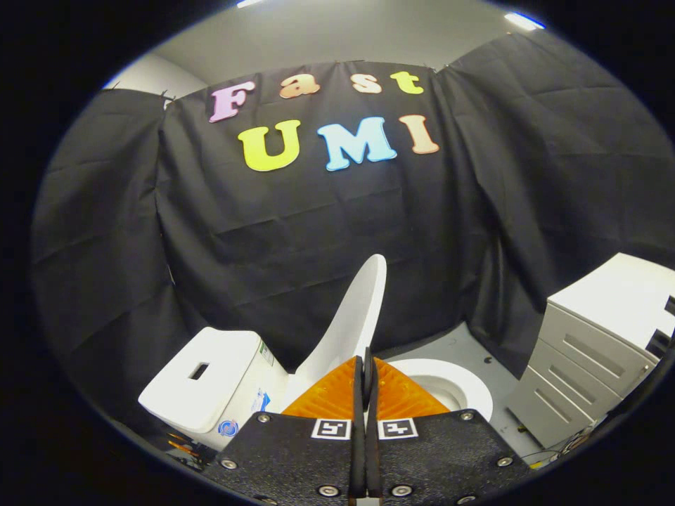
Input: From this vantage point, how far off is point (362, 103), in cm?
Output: ~99.5 cm
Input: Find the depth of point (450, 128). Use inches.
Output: ~39.9 in
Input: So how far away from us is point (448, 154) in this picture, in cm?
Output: ~107.9 cm
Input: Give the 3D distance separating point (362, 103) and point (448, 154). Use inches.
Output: ~22.9 in
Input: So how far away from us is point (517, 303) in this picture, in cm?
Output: ~92.9 cm
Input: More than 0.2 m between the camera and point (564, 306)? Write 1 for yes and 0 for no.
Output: 1
